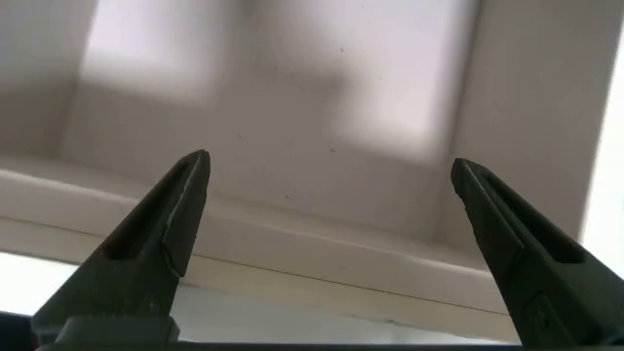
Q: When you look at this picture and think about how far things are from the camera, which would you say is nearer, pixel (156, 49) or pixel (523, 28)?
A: Pixel (523, 28)
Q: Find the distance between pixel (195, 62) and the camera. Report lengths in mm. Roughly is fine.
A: 268 millimeters
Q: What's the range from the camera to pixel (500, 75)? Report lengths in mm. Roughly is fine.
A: 242 millimeters
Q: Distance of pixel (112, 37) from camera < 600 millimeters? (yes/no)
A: Yes
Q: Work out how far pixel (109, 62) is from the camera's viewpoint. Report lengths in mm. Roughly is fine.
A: 258 millimeters
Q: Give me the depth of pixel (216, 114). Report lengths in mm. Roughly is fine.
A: 271 millimeters
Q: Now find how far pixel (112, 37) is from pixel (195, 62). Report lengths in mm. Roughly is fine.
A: 68 millimeters
